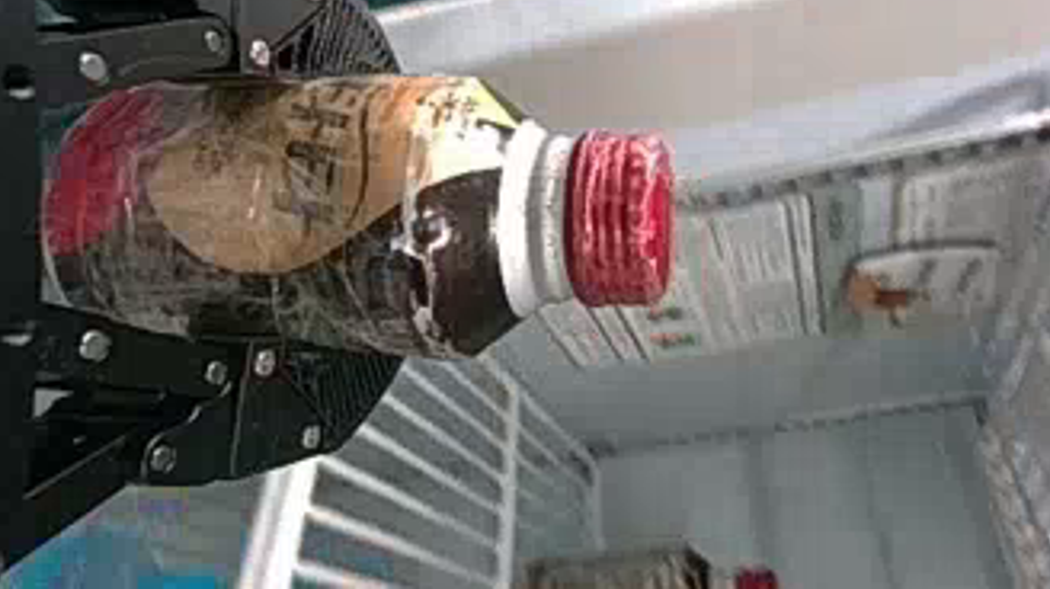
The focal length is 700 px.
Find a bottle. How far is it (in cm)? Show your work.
Location: (350, 212)
Opposite edges: (356, 78), (356, 347)
Apparent size = 347 - 78 = 269 px
True size ≈ 5.0 cm
Distance from the camera = focal length × true size / apparent size = 700 × 5.0 / 269 = 13.0 cm
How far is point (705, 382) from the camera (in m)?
0.436
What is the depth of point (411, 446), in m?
0.294
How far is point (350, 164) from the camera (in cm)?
12.0
